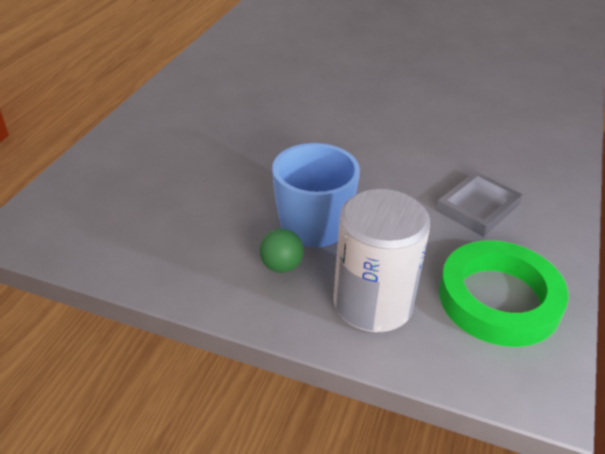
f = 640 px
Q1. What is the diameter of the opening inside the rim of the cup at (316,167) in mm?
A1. 77 mm

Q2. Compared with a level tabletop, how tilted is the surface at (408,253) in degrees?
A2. 90 degrees

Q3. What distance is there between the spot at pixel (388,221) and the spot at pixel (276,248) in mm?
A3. 125 mm

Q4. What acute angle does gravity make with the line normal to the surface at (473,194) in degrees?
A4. 0 degrees

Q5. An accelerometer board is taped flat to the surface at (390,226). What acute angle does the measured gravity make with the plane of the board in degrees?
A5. 90 degrees

